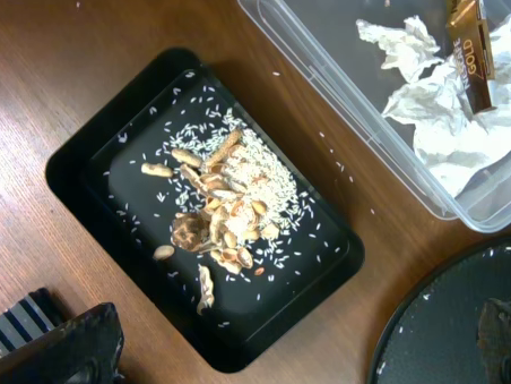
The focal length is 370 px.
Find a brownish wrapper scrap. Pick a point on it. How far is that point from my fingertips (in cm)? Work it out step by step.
Where the fingertips would meet: pixel (299, 322), depth: about 9.5 cm
Brownish wrapper scrap: pixel (468, 31), depth: about 33.2 cm
Ahead = object depth - fingertip depth = 33.2 - 9.5 = 23.7 cm
Right of the fingertips: about 15.2 cm
Down from the fingertips: about -18.0 cm
Straight-line distance = sqrt(ahead^2 + right^2 + down^2) = sqrt(23.7^2 + 15.2^2 + (-18.0)^2) = 33.4 cm
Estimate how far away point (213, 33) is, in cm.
37.4
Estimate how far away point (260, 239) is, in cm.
37.3
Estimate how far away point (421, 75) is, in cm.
35.8
